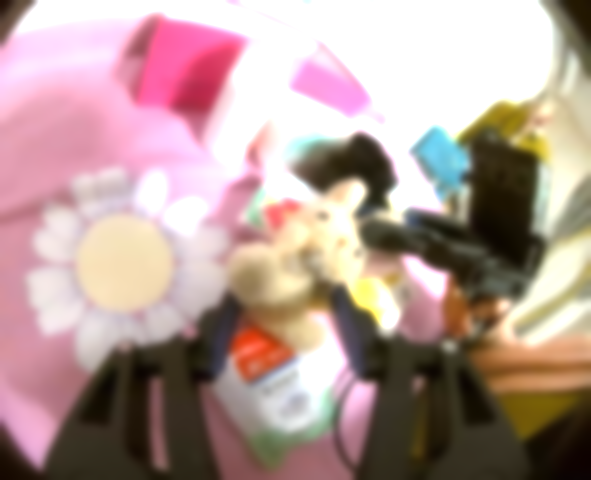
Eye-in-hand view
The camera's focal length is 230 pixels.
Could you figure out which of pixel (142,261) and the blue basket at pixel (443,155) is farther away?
the blue basket at pixel (443,155)
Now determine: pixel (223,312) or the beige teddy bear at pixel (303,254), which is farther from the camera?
Probably the beige teddy bear at pixel (303,254).
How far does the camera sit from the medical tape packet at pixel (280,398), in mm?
Around 100 millimetres.
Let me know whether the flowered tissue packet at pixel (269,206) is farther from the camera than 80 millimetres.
Yes
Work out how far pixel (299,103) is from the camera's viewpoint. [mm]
That's 187 millimetres.
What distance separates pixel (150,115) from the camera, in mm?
Somewhere near 160 millimetres.
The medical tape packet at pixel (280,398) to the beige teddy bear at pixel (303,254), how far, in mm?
roughly 82 millimetres
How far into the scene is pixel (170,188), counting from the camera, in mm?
Pixel (170,188) sits about 141 millimetres away.
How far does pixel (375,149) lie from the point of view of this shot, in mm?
190 millimetres, roughly.
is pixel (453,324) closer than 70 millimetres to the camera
No
